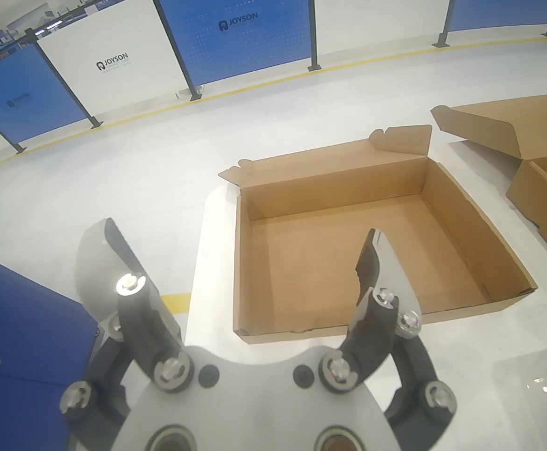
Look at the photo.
camera to the spot at 138,186 distance pls
1. 1.04 m 2. 0.60 m 3. 0.35 m 4. 1.80 m
4
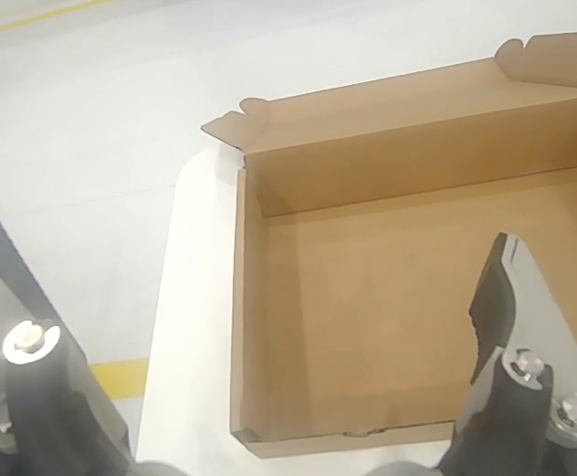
camera to the spot at 2,6 distance pls
1. 2.92 m 2. 4.96 m
1
